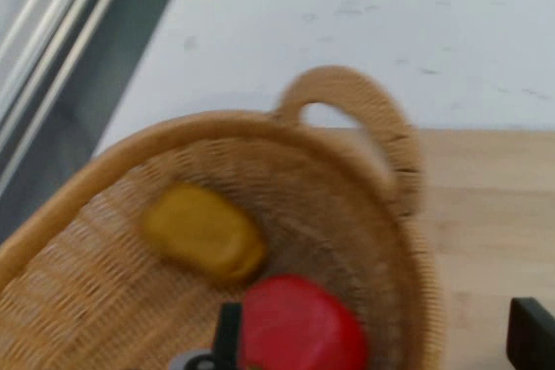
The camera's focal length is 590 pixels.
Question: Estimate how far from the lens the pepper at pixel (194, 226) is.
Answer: About 0.39 m.

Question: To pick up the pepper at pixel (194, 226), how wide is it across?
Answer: Roughly 0.05 m.

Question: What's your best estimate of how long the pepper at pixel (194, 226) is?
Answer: around 0.09 m

